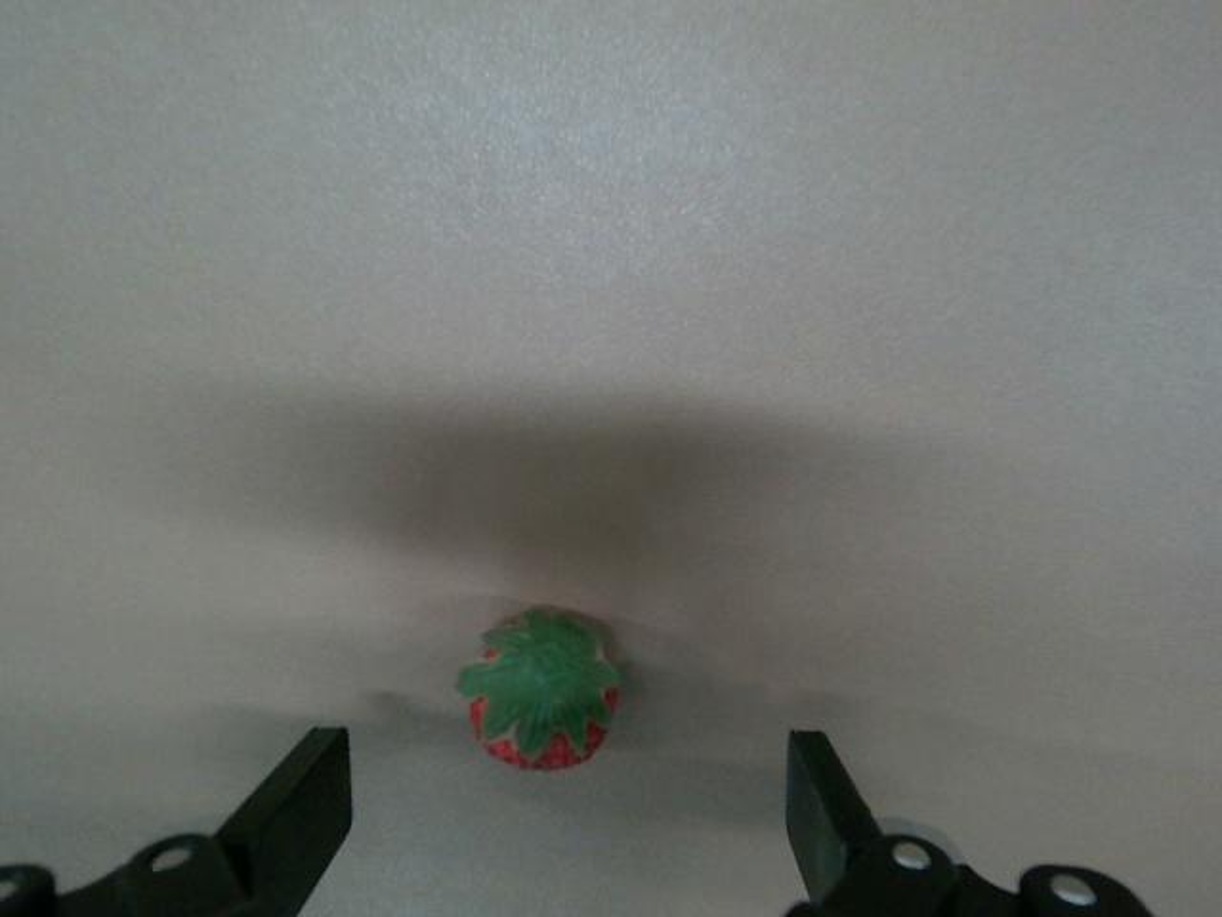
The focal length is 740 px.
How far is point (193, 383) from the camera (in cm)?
14.9
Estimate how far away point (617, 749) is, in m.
0.17
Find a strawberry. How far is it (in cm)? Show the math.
Position in the image: (545, 686)
Endpoints: (514, 615), (572, 767)
Span in the image = √((572 − 514)² + (767 − 615)²) = 163 px
Actual span ≈ 3.3 cm
Distance from the camera = focal length × actual span / span in the image = 740 × 3.3 / 163 = 15.0 cm
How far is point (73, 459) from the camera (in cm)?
15.2
